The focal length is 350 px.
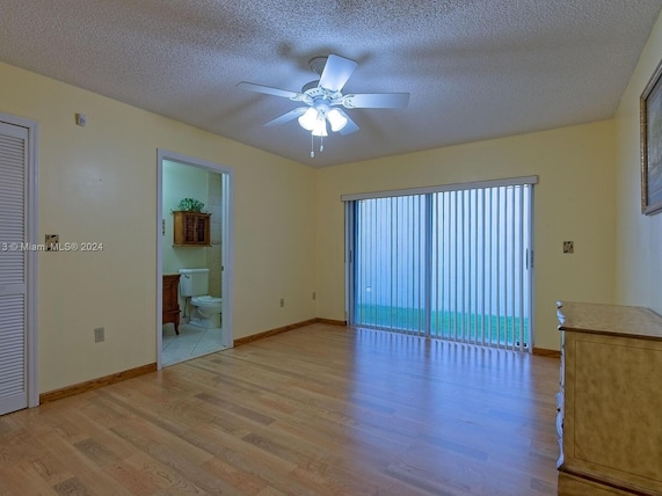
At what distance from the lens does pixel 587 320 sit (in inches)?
71.2

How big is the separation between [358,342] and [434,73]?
3.07 m

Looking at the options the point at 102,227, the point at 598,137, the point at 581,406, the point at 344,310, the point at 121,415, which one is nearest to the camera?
the point at 581,406

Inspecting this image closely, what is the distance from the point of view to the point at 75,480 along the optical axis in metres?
1.75

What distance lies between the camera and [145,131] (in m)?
3.29

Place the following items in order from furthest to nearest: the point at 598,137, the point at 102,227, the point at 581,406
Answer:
1. the point at 598,137
2. the point at 102,227
3. the point at 581,406

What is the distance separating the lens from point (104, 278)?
3.00 meters

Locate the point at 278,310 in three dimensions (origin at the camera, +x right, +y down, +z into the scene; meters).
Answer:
(-0.73, 0.86, 4.89)

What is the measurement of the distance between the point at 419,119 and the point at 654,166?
1911 millimetres

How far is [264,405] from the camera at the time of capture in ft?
8.59

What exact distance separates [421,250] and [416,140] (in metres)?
1.40

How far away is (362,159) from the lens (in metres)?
5.03

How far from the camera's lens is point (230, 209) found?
4112mm

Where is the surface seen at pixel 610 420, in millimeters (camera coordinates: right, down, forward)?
(1233, 761, 1579)

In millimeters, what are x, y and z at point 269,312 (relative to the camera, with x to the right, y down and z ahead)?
(-826, 864, 4726)

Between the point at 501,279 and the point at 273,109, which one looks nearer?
the point at 273,109

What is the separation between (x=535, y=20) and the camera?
1.96 metres

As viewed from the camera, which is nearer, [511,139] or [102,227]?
[102,227]

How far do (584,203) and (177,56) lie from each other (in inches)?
155

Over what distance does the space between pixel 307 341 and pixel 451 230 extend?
7.46 feet

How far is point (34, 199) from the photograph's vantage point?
100 inches

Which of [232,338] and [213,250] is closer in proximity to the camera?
[232,338]

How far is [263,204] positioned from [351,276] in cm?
169
